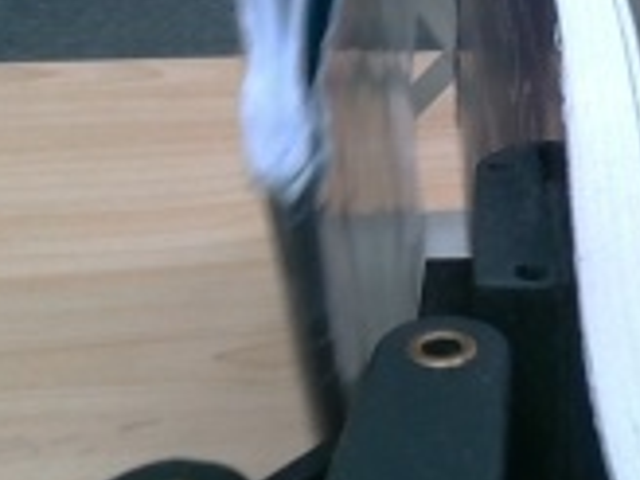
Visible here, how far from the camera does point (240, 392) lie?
14.01 inches

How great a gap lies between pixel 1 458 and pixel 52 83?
7.81 inches

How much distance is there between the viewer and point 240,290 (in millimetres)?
384

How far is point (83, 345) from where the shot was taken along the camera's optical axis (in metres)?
0.370

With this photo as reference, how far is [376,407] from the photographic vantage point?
0.221 feet

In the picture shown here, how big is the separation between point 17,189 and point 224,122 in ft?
0.321

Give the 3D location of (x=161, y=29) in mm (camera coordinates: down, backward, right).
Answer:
(-346, -1435, -251)

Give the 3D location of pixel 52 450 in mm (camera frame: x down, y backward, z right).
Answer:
(77, -345, -95)

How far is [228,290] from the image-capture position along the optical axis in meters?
0.384

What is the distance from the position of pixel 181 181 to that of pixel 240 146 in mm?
34

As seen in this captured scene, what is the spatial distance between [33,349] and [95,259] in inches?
1.82

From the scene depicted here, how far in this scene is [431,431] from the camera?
64mm

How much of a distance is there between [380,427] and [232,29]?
4.676ft

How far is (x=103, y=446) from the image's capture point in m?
0.345

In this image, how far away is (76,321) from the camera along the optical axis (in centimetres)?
37.7

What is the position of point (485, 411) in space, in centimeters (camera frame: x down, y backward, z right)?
(1.3, -6.5, 1.3)

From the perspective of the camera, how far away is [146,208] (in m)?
0.412
